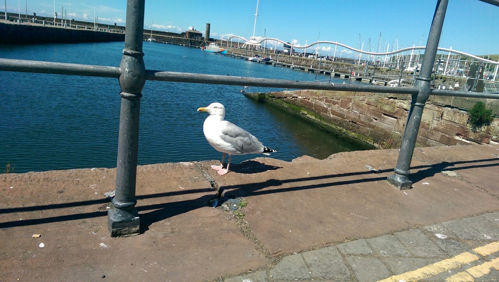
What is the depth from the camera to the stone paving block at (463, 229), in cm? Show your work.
Opposite edges: (443, 223), (484, 238)
Actual size across the line of sight ≈ 40.5 cm
Size in pixels = sqrt((484 - 443)^2 + (238 - 223)^2) = 44 px
Focal length ≈ 320 px
Distance = focal length * actual size / size in pixels = 320 * 40.5 / 44 = 294.5 cm
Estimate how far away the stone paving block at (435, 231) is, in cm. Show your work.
Opposite edges: (422, 227), (452, 236)
Actual size across the line of sight ≈ 27.7 cm
Size in pixels = sqrt((452 - 422)^2 + (236 - 227)^2) = 31 px
Distance = focal length * actual size / size in pixels = 320 * 27.7 / 31 = 285.9 cm
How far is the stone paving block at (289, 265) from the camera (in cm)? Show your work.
Opposite edges: (269, 276), (308, 270)
Actual size across the line of sight ≈ 25.9 cm
Size in pixels = sqrt((308 - 269)^2 + (276 - 270)^2) = 39 px
Distance = focal length * actual size / size in pixels = 320 * 25.9 / 39 = 212.5 cm
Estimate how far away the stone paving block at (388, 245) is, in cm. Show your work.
Opposite edges: (367, 240), (409, 255)
Actual size across the line of sight ≈ 35.4 cm
Size in pixels = sqrt((409 - 367)^2 + (255 - 240)^2) = 45 px
Distance = focal length * actual size / size in pixels = 320 * 35.4 / 45 = 251.7 cm
